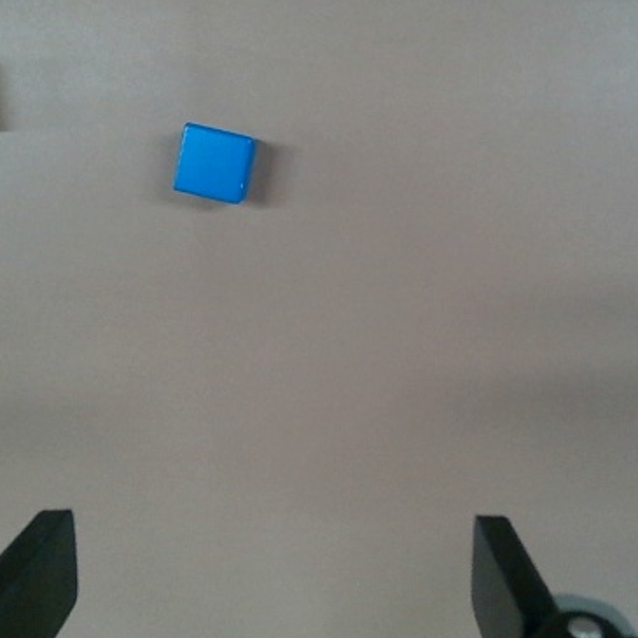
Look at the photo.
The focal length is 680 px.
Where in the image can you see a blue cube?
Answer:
x=215, y=165
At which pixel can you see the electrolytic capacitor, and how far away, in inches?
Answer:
I can't tell, because I don't see any electrolytic capacitor.
